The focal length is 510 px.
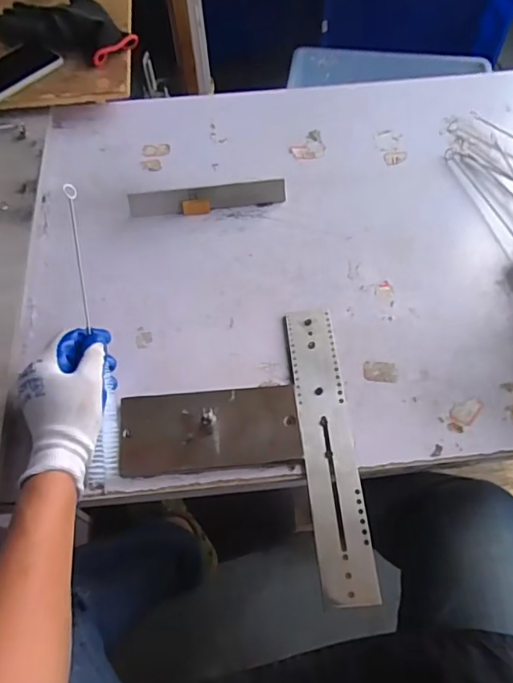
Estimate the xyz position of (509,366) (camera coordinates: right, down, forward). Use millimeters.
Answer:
(274, 27, 557)

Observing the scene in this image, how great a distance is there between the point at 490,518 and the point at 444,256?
0.307 metres

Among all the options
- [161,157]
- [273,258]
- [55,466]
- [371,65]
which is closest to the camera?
[55,466]

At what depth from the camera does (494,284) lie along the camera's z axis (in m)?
0.610

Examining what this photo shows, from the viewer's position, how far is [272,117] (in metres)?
0.769

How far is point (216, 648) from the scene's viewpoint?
1.025 meters

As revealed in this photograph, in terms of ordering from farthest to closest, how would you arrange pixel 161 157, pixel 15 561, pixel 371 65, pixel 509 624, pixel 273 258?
pixel 371 65 > pixel 161 157 > pixel 273 258 > pixel 509 624 > pixel 15 561

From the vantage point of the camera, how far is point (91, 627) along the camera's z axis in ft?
1.854

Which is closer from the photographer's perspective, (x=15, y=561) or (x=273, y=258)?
(x=15, y=561)

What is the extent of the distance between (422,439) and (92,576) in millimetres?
410

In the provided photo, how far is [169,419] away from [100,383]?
0.077 meters

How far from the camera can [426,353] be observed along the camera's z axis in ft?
1.846

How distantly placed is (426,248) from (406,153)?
0.172 meters

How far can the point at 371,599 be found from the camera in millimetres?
441

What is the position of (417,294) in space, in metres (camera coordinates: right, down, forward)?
(0.189, -0.055, 0.602)

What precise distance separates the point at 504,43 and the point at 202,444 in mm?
1928

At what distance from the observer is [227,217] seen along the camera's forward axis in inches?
26.30

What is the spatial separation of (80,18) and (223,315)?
52.5 cm

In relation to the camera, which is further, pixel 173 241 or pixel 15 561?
pixel 173 241

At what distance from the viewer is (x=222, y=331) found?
581 mm

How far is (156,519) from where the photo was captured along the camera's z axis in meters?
0.898

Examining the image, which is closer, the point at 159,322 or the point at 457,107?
the point at 159,322

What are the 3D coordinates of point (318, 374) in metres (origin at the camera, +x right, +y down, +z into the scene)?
(0.066, 0.035, 0.545)
